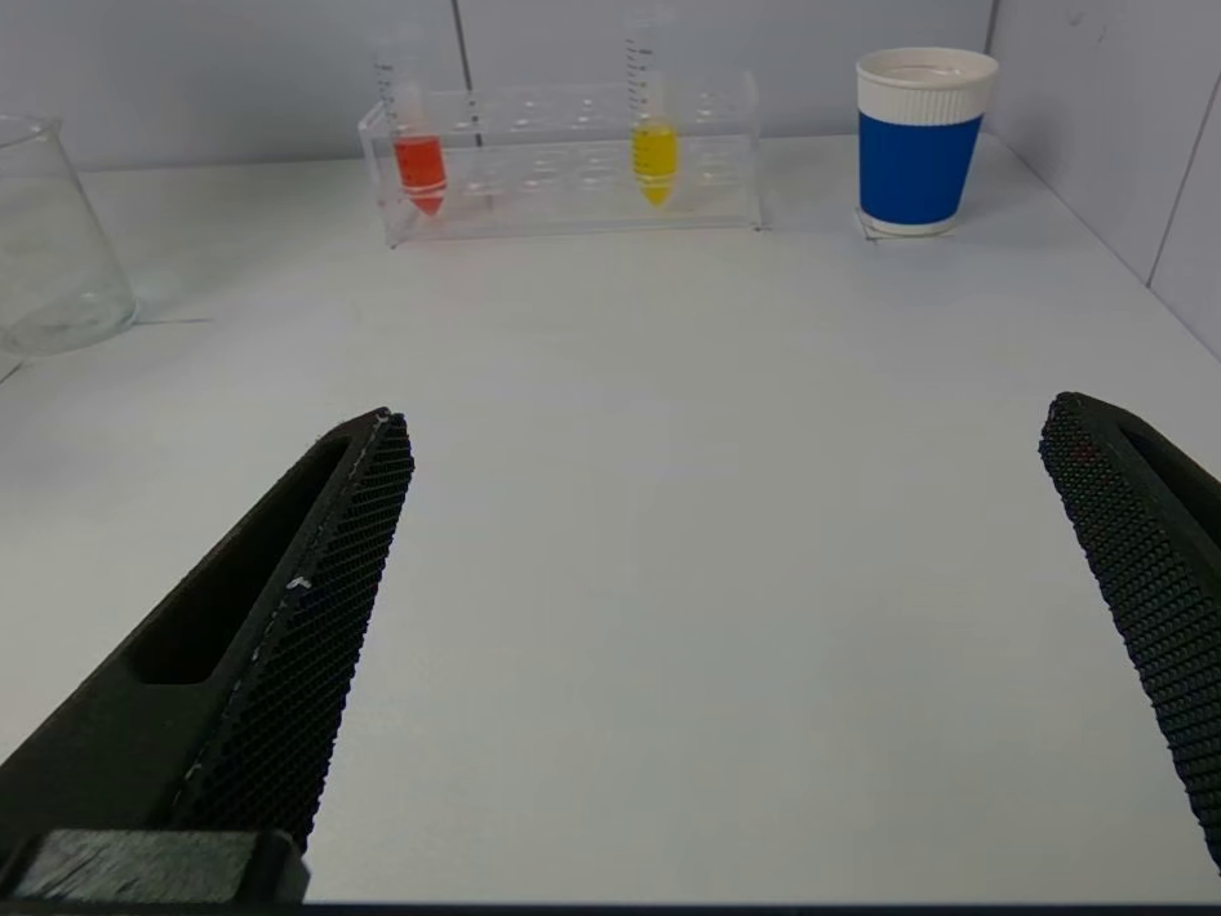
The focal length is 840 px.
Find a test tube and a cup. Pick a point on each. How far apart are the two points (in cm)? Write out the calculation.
Test tube: pixel (652, 159), depth ≈ 50.4 cm
Cup: pixel (922, 85), depth ≈ 43.9 cm
Difference across the image ≈ 14.3 cm
Depth difference = 50.4 − 43.9 = 6.5 cm
Distance = √(difference across the image² + depth difference²) = √(14.3² + 6.5²) = 15.7 cm
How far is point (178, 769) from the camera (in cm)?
6.9
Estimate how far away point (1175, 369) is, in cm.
37.9
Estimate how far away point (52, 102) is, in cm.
64.8
